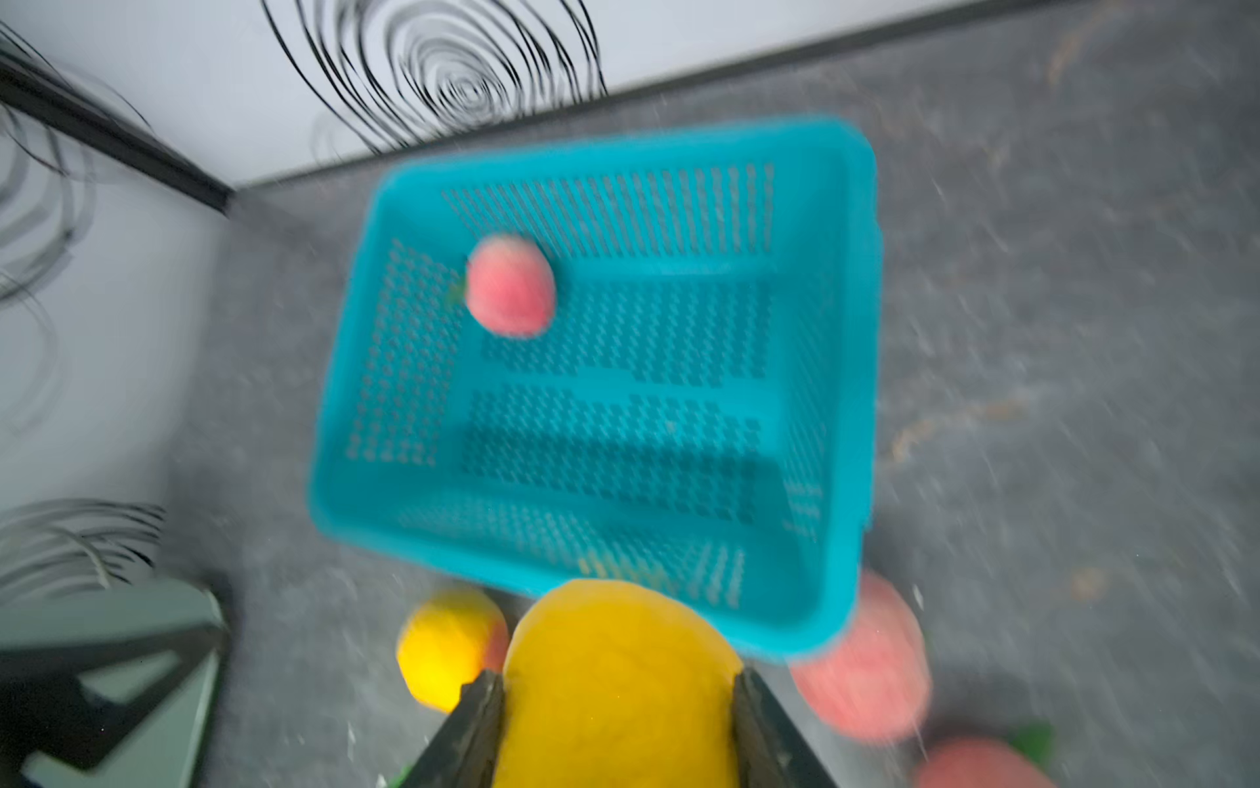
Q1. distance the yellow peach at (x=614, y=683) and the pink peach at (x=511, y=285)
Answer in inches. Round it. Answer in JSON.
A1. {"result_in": 12}

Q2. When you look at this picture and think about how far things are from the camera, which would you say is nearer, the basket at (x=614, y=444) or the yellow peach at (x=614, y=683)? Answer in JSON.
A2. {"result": "yellow peach"}

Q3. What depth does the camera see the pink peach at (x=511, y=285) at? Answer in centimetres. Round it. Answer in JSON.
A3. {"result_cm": 34}

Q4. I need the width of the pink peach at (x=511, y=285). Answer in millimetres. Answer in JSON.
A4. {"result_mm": 69}

